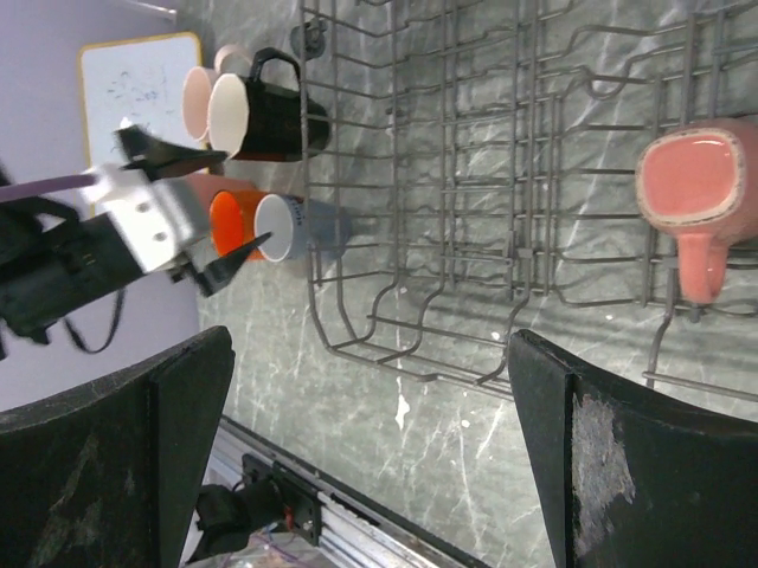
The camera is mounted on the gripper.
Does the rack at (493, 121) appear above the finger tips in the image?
yes
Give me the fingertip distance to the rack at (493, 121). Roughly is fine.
about 0.29 m
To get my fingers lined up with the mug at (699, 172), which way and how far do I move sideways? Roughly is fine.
right by 0.14 m
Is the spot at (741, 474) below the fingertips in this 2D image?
yes
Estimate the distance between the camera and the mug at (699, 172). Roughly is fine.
about 0.20 m
